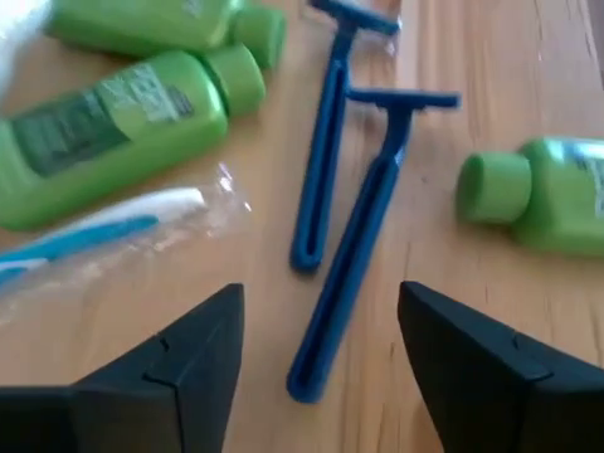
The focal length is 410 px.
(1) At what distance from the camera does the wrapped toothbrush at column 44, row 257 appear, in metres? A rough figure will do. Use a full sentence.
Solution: From the lens, the wrapped toothbrush at column 44, row 257 is about 0.12 metres away.
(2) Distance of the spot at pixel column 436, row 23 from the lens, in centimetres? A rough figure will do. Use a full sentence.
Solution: Along the camera's viewing axis, the spot at pixel column 436, row 23 is 18 centimetres out.
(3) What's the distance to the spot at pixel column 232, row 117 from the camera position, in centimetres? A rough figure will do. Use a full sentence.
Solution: The z-distance from the camera to the spot at pixel column 232, row 117 is 15 centimetres.
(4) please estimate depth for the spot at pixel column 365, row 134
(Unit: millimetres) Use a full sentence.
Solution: The camera sees the spot at pixel column 365, row 134 at a depth of 155 millimetres.
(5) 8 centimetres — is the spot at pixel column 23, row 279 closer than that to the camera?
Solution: No.
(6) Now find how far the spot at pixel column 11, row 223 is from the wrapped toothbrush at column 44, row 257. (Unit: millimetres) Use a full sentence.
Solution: The Euclidean distance from the wrapped toothbrush at column 44, row 257 to the spot at pixel column 11, row 223 measures 15 millimetres.
